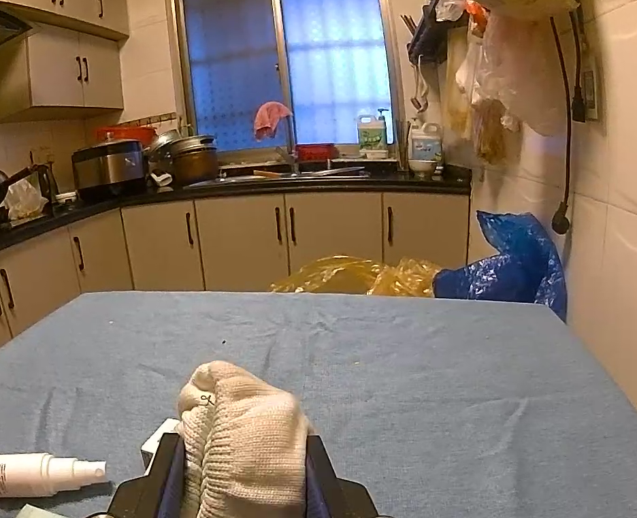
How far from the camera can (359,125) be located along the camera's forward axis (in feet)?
6.704

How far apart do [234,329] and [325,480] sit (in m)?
0.392

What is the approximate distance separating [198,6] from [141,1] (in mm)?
324

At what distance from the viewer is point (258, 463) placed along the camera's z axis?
0.090 meters

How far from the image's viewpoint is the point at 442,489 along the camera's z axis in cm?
22.8

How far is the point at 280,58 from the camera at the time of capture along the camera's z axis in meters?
2.076

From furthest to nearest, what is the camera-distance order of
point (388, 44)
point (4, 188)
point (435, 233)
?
point (388, 44) > point (435, 233) > point (4, 188)

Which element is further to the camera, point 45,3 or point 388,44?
point 388,44

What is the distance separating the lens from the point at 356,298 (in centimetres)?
54.5

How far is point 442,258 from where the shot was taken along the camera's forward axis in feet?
5.195

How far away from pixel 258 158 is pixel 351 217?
2.767ft

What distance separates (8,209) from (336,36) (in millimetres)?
1825

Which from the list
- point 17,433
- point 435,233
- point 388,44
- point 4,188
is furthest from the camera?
point 388,44

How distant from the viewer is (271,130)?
183.8 cm

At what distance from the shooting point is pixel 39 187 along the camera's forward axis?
1.592 metres

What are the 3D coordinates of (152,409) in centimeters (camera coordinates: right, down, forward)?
(-13.5, 12.2, 30.5)

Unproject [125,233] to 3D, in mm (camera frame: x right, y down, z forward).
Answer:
(-838, -136, 1699)

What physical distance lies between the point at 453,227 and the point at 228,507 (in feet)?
5.171

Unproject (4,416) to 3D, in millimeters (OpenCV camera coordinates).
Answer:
(-277, 132, 273)

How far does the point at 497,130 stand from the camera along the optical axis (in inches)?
41.36

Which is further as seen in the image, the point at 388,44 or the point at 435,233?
the point at 388,44

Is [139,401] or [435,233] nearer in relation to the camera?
[139,401]

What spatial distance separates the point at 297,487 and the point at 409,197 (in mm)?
1521
